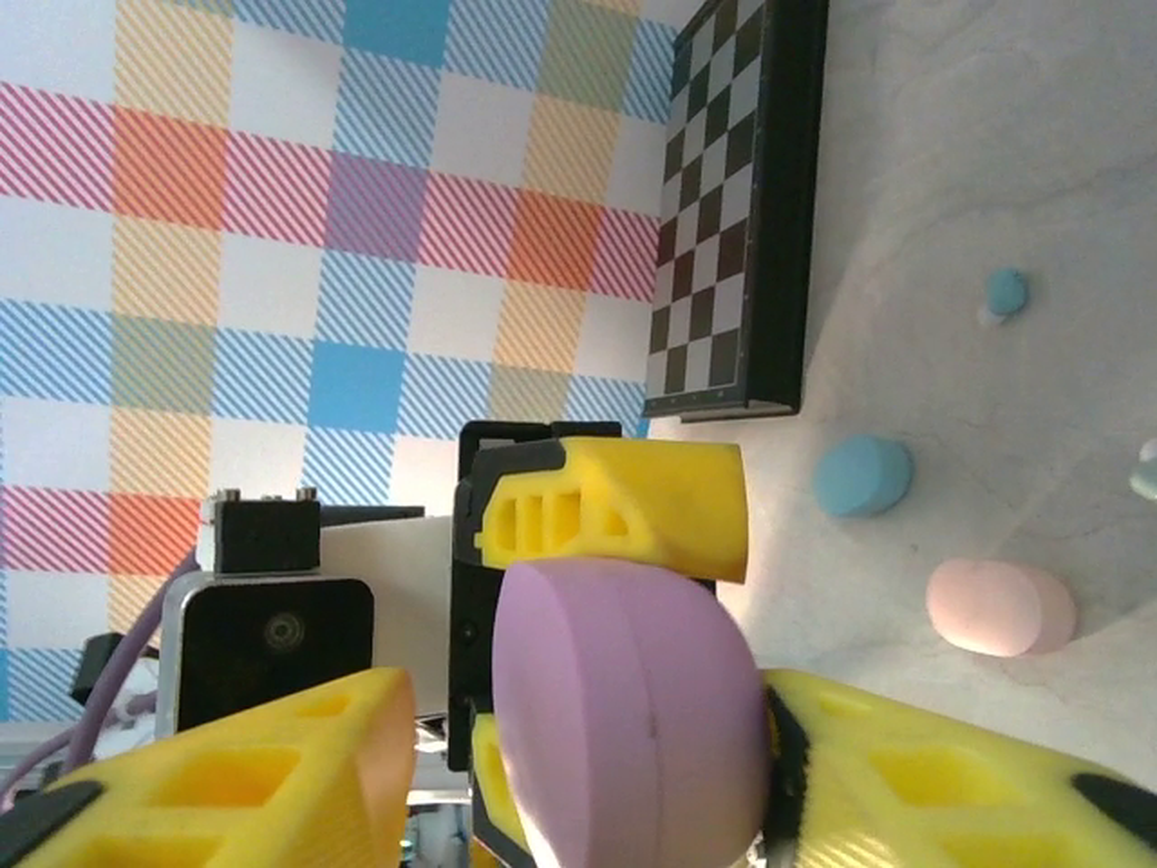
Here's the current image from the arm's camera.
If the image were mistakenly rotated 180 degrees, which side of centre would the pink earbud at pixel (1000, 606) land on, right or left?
Left.
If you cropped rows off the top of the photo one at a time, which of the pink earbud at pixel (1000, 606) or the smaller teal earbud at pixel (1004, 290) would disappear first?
The smaller teal earbud.
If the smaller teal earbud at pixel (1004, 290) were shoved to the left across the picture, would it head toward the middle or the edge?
The middle.
